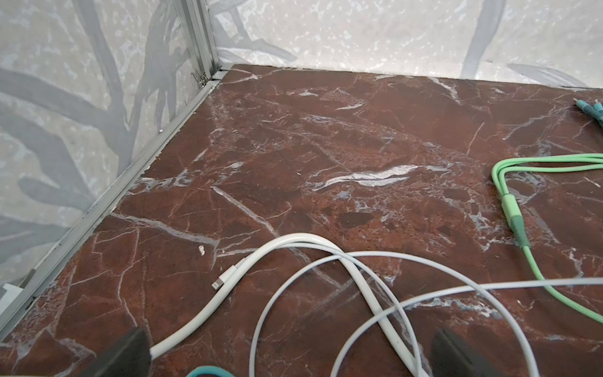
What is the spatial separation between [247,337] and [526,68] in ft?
1.474

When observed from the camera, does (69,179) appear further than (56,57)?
Yes

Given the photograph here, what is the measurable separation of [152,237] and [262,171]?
0.108 metres

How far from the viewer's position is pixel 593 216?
0.229 meters

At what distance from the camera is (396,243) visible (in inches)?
8.62

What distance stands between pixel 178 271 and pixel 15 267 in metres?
0.176

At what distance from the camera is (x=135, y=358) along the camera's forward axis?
0.087 m

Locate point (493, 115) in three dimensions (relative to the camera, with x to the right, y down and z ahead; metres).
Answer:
(0.206, -0.074, 0.317)

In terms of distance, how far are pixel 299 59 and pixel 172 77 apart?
0.633ft

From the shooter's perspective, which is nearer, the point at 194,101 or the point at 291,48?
the point at 194,101

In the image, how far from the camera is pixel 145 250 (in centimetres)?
22.1

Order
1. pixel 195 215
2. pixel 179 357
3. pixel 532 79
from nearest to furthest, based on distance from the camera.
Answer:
1. pixel 179 357
2. pixel 195 215
3. pixel 532 79

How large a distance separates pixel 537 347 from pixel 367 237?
11.0 cm

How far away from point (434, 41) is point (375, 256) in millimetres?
312

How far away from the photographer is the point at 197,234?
0.229 m

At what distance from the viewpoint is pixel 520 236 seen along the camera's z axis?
8.21 inches

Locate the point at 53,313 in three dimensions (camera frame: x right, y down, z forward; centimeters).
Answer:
(-16.9, 7.9, 19.0)

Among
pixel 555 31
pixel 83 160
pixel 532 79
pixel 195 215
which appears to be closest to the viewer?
pixel 195 215

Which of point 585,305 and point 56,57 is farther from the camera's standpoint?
point 56,57

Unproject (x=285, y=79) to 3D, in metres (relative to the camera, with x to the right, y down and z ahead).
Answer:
(-0.022, -0.141, 0.390)

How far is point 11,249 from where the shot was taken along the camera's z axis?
0.812 feet

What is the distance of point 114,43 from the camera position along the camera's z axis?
1.035 feet

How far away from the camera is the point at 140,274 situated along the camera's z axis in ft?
0.679
